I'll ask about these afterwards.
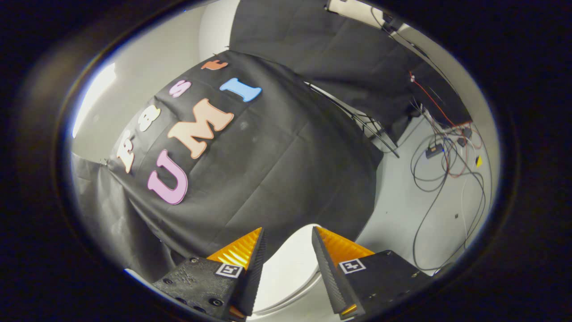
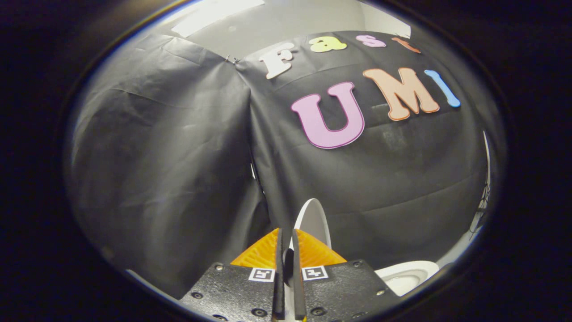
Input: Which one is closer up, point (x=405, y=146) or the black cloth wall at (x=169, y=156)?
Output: the black cloth wall at (x=169, y=156)
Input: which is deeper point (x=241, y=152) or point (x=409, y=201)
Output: point (x=241, y=152)
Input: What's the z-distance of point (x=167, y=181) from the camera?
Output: approx. 11.7 inches
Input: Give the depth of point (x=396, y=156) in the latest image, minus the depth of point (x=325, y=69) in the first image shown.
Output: -15.0 inches
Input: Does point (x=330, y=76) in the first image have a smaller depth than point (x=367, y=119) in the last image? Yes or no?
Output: no
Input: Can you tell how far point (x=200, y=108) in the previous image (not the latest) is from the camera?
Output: approx. 27.5 inches
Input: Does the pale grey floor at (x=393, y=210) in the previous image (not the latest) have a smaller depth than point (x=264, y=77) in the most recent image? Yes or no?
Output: yes
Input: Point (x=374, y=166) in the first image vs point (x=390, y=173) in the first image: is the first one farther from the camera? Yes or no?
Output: yes
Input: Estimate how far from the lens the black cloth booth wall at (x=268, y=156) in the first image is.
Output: approx. 26.2 inches
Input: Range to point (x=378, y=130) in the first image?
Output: approx. 41.8 inches
